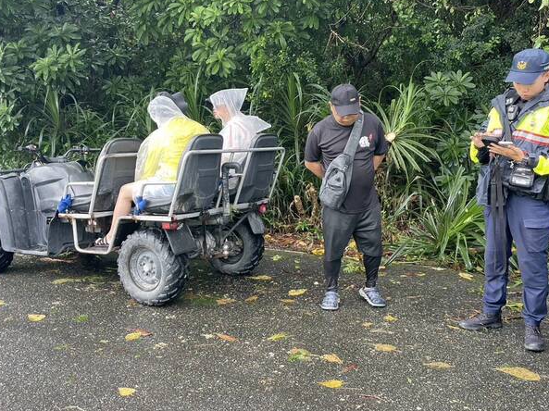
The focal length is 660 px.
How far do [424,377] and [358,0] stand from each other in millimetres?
5159

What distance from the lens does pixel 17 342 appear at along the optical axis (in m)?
4.45

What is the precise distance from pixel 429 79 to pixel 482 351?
3.99m

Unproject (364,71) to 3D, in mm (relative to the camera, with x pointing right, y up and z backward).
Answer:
(1203, 1791, -8952)

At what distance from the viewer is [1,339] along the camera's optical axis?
452cm

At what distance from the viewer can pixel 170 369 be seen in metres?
4.02

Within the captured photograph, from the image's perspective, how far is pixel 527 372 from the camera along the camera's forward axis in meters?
3.95

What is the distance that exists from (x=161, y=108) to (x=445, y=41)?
3.67 meters

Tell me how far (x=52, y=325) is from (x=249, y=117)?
2.55 meters

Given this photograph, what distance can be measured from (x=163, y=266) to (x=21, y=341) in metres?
1.15

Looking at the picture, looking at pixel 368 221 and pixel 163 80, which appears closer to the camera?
pixel 368 221

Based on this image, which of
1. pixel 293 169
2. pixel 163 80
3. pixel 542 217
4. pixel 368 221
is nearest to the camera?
pixel 542 217

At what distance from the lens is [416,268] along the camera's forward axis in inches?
256

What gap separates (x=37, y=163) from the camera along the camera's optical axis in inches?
246

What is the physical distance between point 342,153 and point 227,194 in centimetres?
105

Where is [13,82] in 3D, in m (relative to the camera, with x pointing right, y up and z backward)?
(-3.52, 1.65, -8.99)

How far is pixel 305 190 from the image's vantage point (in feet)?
26.2

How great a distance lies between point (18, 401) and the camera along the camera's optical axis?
3573 millimetres

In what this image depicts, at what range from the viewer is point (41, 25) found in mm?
9414

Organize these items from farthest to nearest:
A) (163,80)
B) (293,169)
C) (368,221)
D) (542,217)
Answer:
(163,80), (293,169), (368,221), (542,217)

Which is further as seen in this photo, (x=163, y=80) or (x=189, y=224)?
(x=163, y=80)

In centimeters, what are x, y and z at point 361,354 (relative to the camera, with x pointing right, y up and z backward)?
(56, -96, -426)

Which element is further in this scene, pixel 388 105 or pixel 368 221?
pixel 388 105
